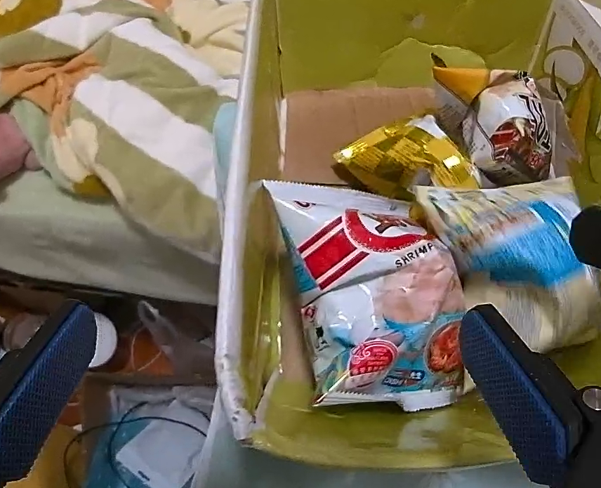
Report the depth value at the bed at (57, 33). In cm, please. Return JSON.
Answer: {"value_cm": 56.9}
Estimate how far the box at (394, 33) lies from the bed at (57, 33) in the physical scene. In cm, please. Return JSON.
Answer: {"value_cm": 56.6}
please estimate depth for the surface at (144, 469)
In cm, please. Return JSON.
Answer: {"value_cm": 66.0}
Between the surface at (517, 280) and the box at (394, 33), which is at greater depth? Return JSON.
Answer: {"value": "box at (394, 33)"}
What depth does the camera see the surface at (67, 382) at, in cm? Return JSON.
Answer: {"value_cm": 9.1}
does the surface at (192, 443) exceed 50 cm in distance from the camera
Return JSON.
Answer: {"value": true}
